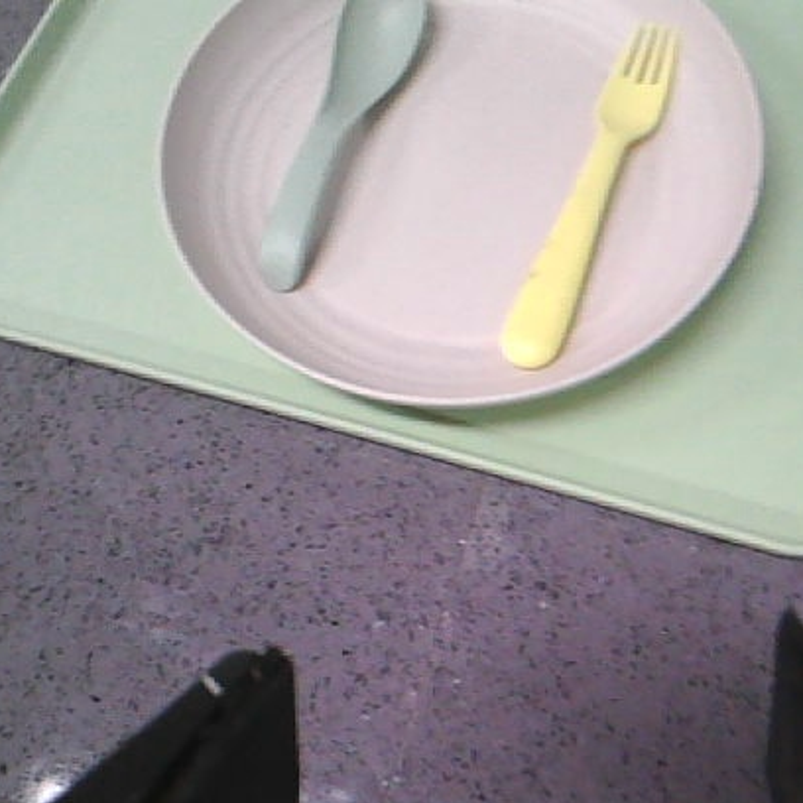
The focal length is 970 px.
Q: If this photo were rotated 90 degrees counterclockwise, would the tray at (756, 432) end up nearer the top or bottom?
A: Top
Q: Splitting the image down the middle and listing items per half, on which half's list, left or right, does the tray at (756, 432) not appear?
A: Left
